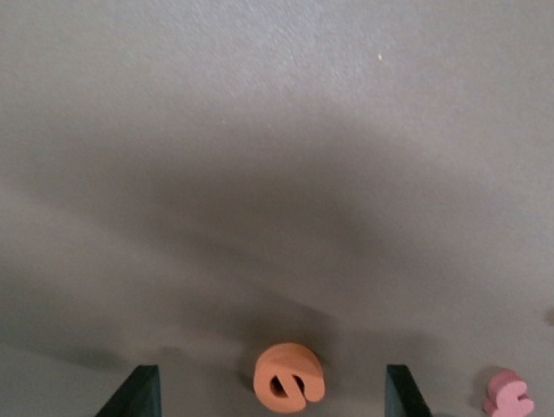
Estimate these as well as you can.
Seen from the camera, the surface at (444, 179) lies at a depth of 15.0 cm.
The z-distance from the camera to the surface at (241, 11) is 13.7 cm.
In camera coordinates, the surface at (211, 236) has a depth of 15.5 cm.
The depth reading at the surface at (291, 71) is 14.1 cm.
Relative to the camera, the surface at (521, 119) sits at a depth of 14.5 cm.
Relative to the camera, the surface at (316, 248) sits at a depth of 15.6 cm.
